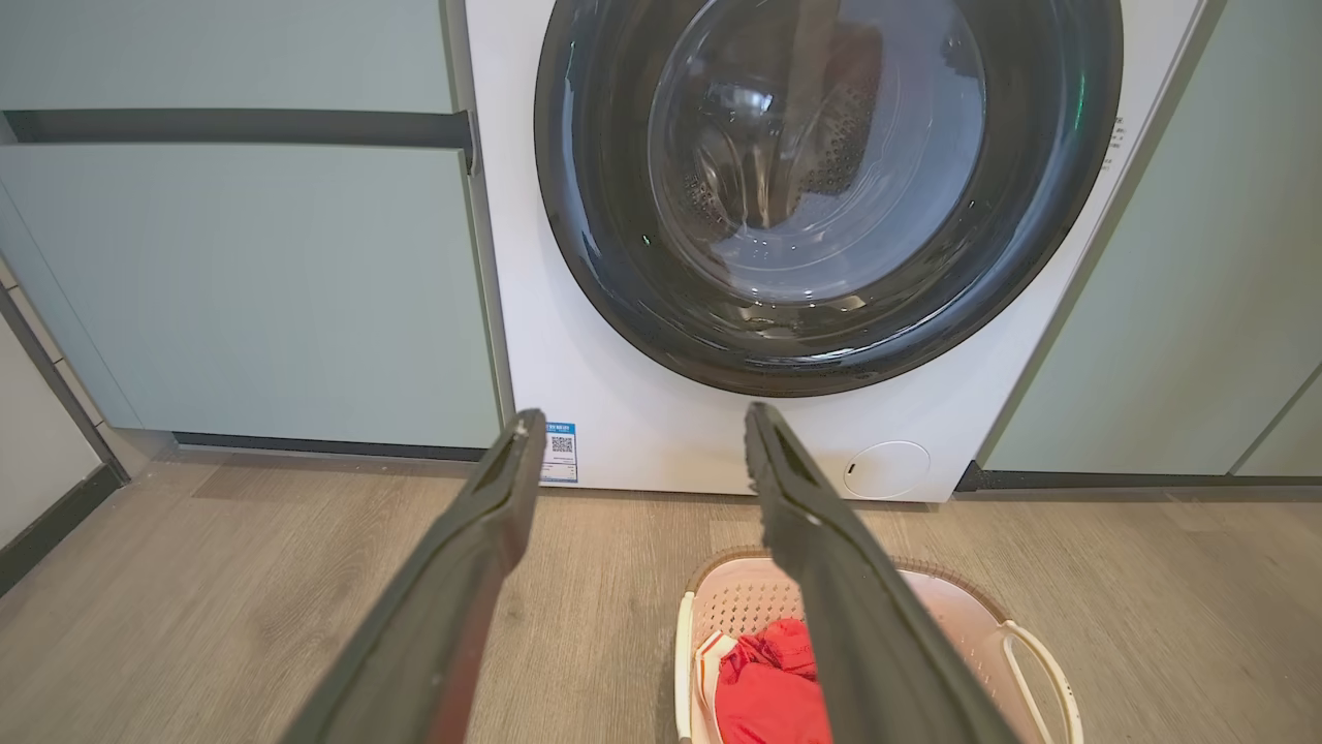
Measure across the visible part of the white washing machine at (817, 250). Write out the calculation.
True size ≈ 60.2 cm
Edge pixels: (493, 250), (1084, 250)
Apparent size = 1084 - 493 = 591 px
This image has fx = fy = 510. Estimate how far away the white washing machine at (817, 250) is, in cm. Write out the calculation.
Distance = focal length · true size / apparent size = 510 · 60.2 / 591 = 51.9 cm
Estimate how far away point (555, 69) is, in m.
0.390
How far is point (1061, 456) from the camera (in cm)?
68.7
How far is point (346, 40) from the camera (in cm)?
40.9
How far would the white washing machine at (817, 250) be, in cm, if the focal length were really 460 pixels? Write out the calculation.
Distance = focal length · true size / apparent size = 460 · 60.2 / 591 = 46.9 cm
